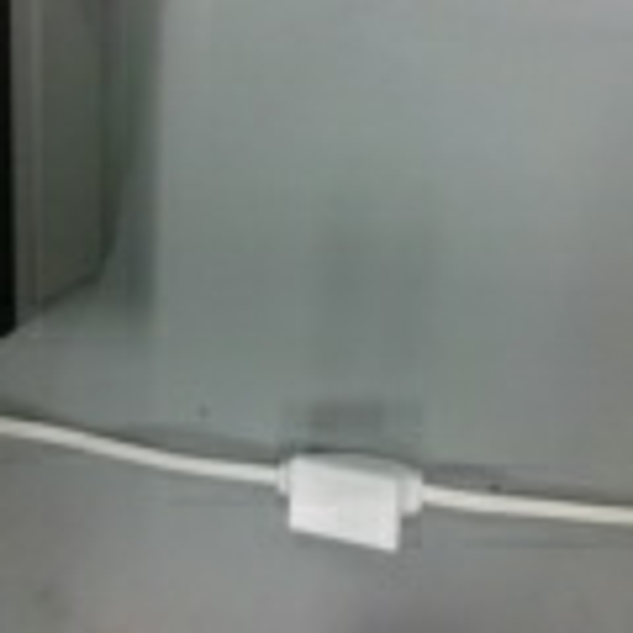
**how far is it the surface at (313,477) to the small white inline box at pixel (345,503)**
about 16 millimetres

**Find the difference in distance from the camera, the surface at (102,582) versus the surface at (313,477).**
about 51 millimetres

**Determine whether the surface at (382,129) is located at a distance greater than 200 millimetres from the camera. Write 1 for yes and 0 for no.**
1

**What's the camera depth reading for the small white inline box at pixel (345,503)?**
about 310 millimetres

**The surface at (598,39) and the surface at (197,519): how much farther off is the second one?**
about 64 millimetres

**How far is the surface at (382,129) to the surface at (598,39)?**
about 80 millimetres

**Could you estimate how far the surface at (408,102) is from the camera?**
about 293 millimetres

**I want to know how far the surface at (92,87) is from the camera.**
about 281 millimetres

